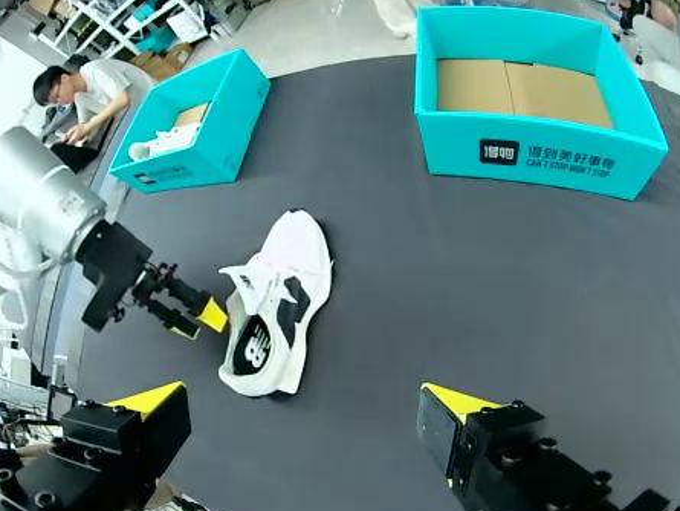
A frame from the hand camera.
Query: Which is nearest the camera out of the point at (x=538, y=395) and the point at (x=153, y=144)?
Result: point at (x=538, y=395)
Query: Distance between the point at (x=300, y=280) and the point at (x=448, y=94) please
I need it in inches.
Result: 17.0
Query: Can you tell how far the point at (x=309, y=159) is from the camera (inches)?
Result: 23.2
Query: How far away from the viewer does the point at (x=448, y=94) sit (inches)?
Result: 20.5
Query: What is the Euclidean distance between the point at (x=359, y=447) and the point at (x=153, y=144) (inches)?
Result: 30.6
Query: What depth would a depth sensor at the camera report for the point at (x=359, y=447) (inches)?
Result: 15.4
